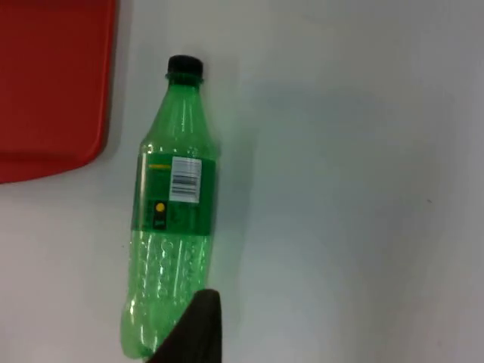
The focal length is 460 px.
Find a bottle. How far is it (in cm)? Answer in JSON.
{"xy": [170, 246], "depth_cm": 34.9}
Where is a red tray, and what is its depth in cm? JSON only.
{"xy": [56, 41], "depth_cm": 44.3}
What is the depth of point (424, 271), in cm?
37.7
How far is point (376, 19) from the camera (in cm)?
40.8
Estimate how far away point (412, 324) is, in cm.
37.4
